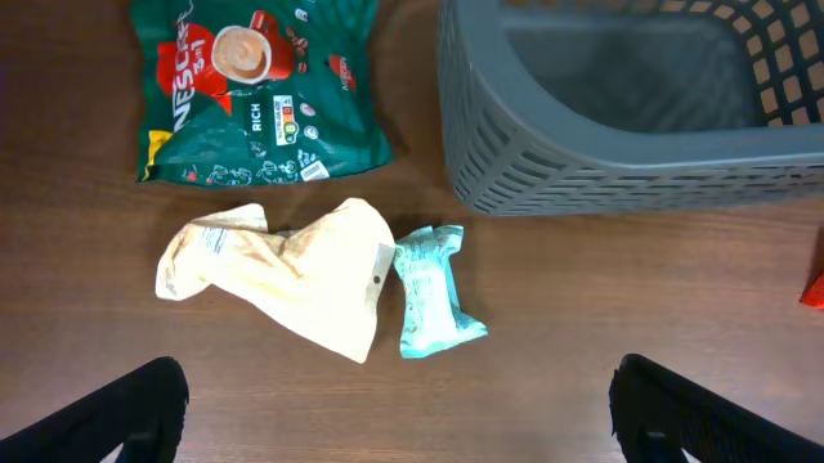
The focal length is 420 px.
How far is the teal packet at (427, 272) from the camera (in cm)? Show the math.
Physical size ≈ 11.4 cm
Endpoints: (417, 230), (445, 349)
Size in pixels = sqrt((445 - 417)^2 + (349 - 230)^2) = 122 px
Distance = focal length * physical size / size in pixels = 420 * 11.4 / 122 = 39.2 cm
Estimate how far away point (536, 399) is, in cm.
41.2
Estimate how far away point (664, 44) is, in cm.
47.6
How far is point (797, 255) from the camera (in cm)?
47.3
